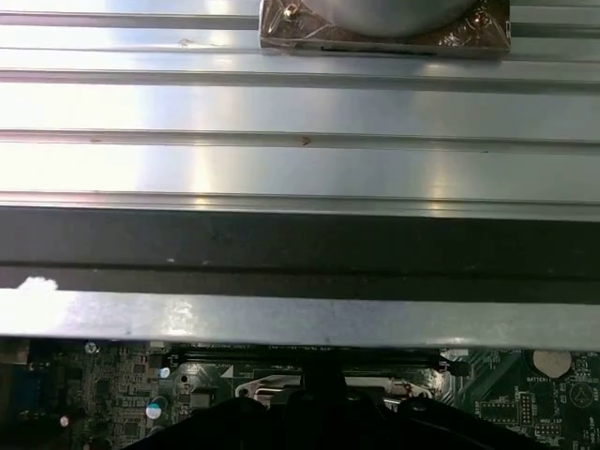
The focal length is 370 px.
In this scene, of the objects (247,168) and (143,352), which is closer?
(143,352)

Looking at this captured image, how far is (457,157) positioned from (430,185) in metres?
0.026

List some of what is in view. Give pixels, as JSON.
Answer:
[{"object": "case wall", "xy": [300, 314]}]

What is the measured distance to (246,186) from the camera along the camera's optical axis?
0.762ft

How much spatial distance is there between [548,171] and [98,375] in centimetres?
29.0

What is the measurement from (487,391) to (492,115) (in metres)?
0.167

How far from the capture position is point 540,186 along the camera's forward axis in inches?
9.09

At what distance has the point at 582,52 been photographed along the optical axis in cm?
24.4

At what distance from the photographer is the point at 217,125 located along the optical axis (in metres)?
0.237

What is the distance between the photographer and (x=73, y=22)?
244 millimetres

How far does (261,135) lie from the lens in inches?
9.39

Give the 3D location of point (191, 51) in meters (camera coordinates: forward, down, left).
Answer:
(0.241, -0.116, 0.069)

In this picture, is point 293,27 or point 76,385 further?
point 293,27

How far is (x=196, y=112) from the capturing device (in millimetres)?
238

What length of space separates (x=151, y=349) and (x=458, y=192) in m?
0.197

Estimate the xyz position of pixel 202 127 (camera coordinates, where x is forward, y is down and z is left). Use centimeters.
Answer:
(23.7, -6.5, 6.1)

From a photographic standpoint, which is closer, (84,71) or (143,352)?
(143,352)

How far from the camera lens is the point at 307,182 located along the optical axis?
0.765ft
